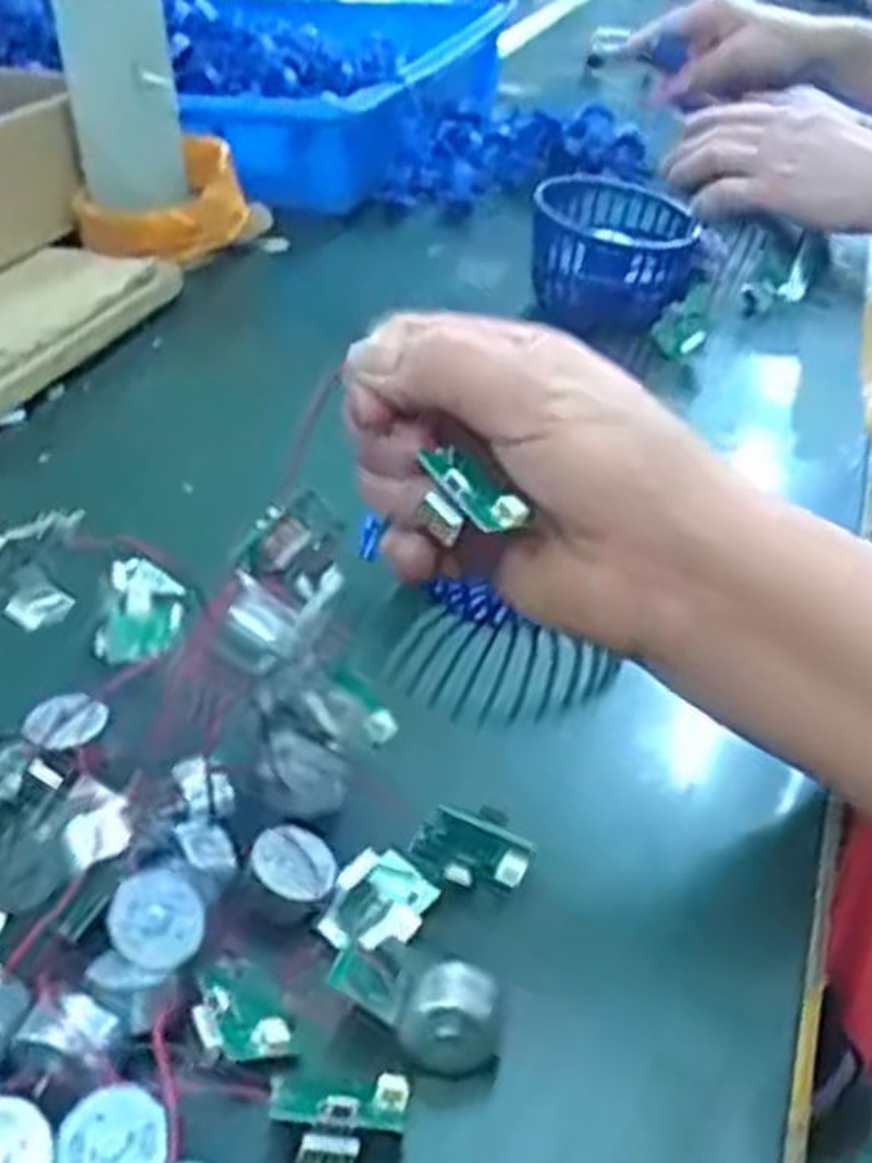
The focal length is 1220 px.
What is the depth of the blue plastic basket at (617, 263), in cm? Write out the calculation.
Endpoints: (532, 253), (703, 253)
Actual size ≈ 9.5 cm
Apparent size = 703 − 532 = 171 px
Depth = focal length × actual size / apparent size = 1220 × 9.5 / 171 = 67.8 cm
